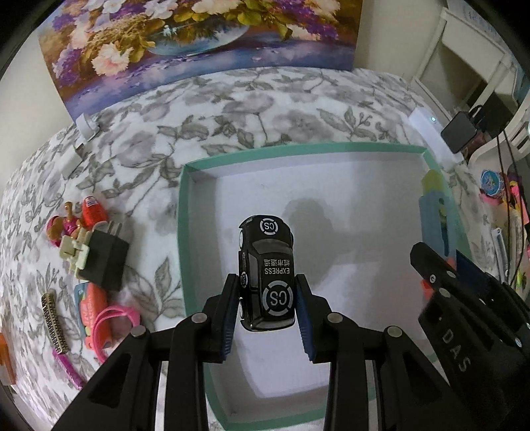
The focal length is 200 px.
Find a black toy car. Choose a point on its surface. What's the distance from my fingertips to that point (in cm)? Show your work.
Where the fingertips would meet: pixel (263, 280), depth ~ 13.1 cm
Black toy car: pixel (265, 238), depth ~ 11.5 cm
Ahead = object depth - fingertip depth = 11.5 - 13.1 = -1.6 cm
Right of the fingertips ~ 0.1 cm
Down from the fingertips ~ -2.9 cm
Straight-line distance = sqrt(ahead**2 + right**2 + down**2) = sqrt((-1.6)**2 + 0.1**2 + (-2.9)**2) = 3.3 cm
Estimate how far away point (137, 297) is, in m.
0.156
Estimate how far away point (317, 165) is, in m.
0.198
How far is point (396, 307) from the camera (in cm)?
15.2
